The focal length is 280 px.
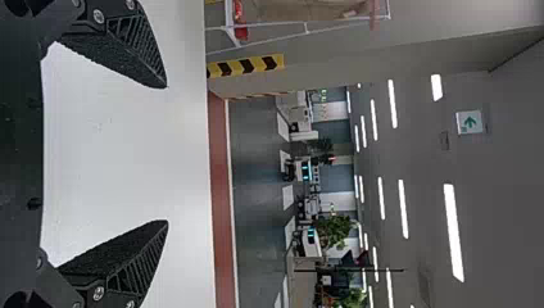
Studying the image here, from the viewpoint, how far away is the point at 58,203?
26.4cm

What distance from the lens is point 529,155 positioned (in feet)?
7.438

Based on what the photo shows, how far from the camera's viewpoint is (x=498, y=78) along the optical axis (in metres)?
2.563

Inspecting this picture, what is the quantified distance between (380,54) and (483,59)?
0.983 m

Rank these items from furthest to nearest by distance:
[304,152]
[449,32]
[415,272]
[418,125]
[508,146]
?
1. [304,152]
2. [415,272]
3. [418,125]
4. [508,146]
5. [449,32]

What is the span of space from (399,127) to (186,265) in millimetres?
6206

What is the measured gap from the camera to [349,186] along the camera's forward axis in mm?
9298

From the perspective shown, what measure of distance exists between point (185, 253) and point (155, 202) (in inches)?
4.95

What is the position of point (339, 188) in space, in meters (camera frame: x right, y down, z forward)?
(2.123, 1.183, 9.370)

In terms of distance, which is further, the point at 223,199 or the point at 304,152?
the point at 304,152

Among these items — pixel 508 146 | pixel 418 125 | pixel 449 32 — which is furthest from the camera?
pixel 418 125

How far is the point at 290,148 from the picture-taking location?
9.046 meters

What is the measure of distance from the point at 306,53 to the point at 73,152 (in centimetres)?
211.5

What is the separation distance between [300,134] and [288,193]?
2.504m

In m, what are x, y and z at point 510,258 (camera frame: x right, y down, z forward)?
(2.201, 0.996, 2.600)

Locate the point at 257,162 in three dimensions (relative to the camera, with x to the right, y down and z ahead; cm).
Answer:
(-30.1, 15.2, 445.0)

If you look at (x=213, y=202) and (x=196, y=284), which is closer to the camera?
(x=196, y=284)

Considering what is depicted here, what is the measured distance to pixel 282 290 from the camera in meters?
5.566

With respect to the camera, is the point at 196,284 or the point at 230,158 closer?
the point at 196,284

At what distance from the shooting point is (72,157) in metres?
0.284

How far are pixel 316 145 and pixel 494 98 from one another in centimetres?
694.2

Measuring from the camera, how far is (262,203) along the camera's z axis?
4.594 m

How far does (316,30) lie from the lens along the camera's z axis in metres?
2.186
